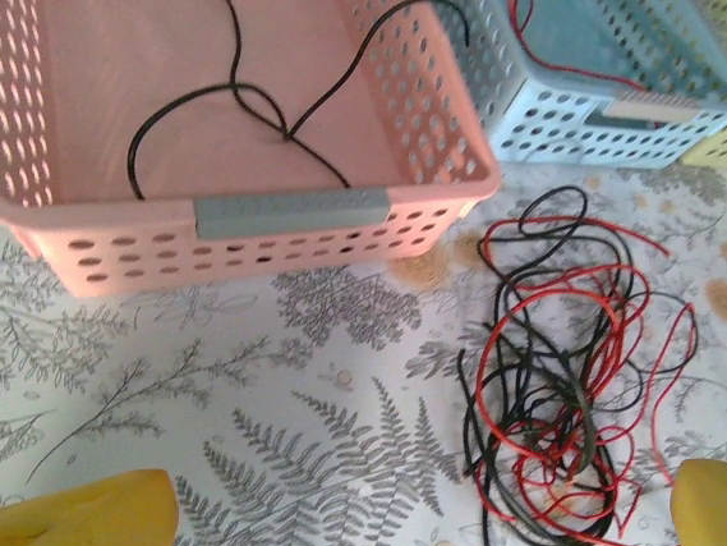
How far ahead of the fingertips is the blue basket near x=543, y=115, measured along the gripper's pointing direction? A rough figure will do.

11 inches

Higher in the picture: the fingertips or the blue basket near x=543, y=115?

the blue basket near x=543, y=115

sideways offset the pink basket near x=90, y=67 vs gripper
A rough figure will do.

8 inches to the left

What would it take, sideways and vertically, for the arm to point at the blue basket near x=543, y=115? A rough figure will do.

3 inches to the right, then 2 inches up

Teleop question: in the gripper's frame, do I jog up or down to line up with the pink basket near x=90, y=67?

up

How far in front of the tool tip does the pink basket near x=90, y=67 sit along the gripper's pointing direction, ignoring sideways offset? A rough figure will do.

10 inches

